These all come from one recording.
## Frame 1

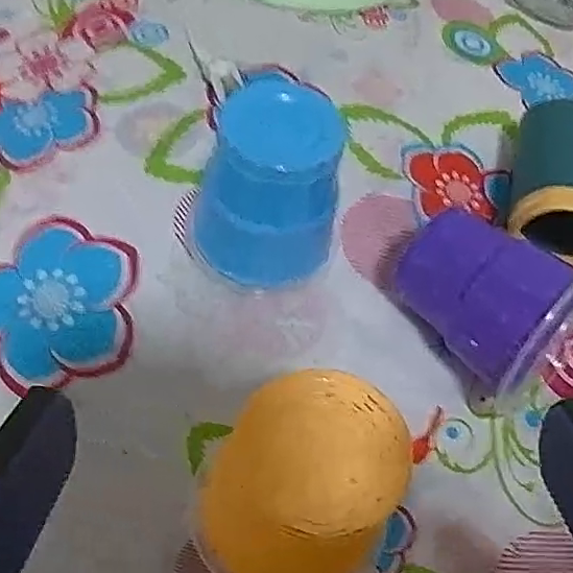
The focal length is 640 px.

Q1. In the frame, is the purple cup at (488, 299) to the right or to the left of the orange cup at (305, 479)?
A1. right

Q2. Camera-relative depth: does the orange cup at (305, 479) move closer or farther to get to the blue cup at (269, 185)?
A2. farther

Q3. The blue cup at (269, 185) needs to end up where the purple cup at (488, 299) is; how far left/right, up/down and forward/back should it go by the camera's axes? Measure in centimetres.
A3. 8.9 right / 4.6 down / 0.0 back

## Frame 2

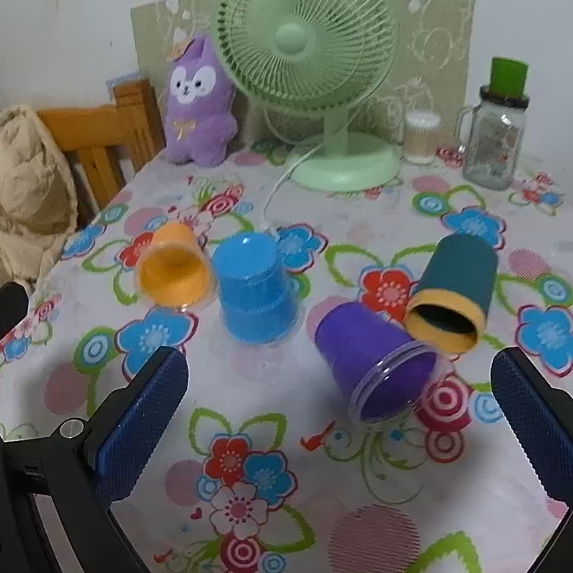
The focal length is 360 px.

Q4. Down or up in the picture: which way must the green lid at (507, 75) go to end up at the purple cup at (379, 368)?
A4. down

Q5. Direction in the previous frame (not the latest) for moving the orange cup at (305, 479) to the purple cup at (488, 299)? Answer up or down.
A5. up

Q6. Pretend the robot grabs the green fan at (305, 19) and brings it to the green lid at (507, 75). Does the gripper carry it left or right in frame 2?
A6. right

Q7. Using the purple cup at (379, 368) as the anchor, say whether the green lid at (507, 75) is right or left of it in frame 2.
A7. right

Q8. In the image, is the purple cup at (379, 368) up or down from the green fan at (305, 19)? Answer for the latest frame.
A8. down

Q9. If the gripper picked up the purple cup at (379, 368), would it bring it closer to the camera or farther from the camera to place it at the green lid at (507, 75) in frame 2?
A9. farther

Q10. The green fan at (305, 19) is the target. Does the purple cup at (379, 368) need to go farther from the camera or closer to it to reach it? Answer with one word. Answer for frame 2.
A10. farther

